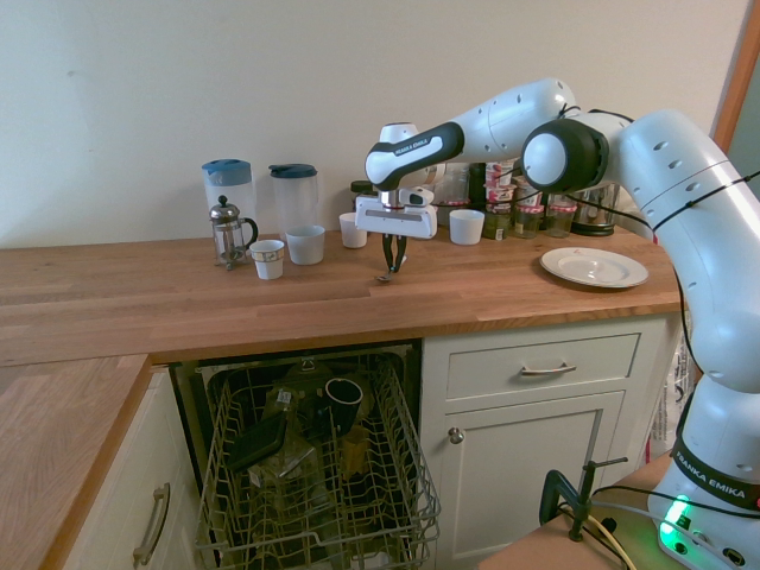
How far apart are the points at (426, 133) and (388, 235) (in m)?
0.35
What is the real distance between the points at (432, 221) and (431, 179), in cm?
11.8
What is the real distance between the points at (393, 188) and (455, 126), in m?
0.20
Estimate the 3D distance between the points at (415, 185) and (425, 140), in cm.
15.4
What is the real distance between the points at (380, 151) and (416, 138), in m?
0.09
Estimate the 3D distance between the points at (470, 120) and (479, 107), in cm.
2.7
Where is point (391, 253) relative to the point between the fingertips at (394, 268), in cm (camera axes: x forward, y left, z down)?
-2.4, 0.9, -3.7
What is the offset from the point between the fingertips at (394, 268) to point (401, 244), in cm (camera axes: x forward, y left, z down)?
-4.4, -1.6, -5.9
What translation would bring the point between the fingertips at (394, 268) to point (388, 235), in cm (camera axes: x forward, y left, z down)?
-3.9, 1.6, -7.9
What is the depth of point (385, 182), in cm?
94.6
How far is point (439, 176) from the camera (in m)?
1.01
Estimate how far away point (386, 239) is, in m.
1.16
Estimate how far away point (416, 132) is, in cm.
102.7
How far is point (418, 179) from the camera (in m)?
0.98
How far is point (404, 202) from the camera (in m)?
1.08
